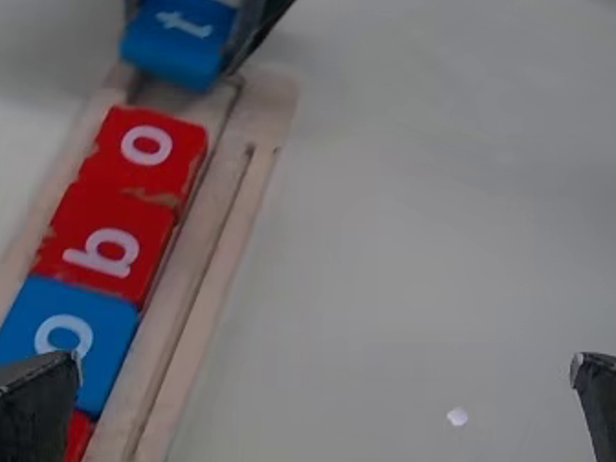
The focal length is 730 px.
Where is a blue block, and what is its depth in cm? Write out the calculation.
Pixel: (55, 314)
Edges: (9, 314), (121, 364)
Size in pixels = √((121 − 9)² + (364 − 314)²) = 123 px
Actual size ≈ 3.1 cm
Depth = focal length × actual size / size in pixels = 730 × 3.1 / 123 = 18.4 cm
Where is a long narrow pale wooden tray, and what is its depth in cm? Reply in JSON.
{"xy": [248, 112], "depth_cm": 22.2}
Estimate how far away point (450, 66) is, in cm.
24.1
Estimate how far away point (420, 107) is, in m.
0.231
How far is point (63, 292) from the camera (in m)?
0.184
